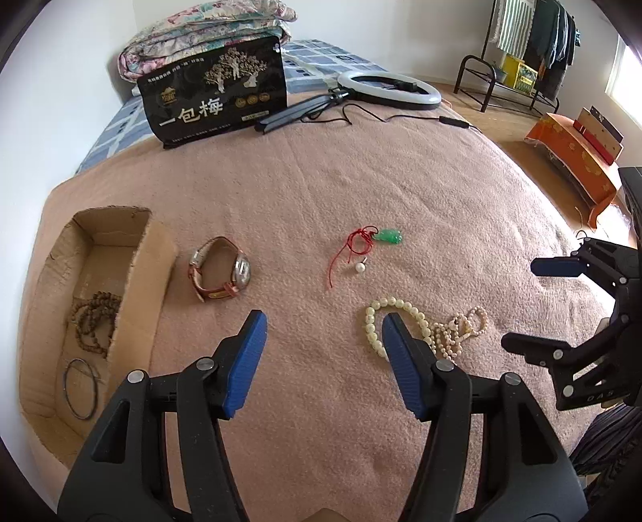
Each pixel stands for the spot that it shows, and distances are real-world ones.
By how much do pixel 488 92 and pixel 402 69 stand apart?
0.667 metres

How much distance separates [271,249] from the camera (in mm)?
236

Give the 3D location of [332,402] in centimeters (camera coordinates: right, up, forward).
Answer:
(0.8, -11.2, 16.1)

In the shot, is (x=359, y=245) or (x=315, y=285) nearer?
(x=315, y=285)

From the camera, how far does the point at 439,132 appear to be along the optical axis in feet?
1.249

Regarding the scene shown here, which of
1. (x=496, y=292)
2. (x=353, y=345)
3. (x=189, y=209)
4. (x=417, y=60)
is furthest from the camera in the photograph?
(x=417, y=60)

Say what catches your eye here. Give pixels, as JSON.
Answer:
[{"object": "bracelet", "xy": [370, 328]}]

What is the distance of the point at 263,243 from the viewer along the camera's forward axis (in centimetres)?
23.9

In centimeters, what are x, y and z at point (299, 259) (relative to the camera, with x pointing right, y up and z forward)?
(-2.1, -0.6, 23.0)

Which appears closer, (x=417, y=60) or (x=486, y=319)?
(x=486, y=319)

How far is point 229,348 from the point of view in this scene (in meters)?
0.085

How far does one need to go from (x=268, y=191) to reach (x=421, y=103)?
14.96 inches

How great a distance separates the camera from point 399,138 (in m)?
0.355

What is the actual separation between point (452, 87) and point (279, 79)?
6.571 feet

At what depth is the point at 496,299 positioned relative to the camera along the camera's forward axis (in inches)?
8.16

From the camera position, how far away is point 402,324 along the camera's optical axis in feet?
0.334

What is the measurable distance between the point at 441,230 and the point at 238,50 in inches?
14.89

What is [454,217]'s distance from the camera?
0.870ft
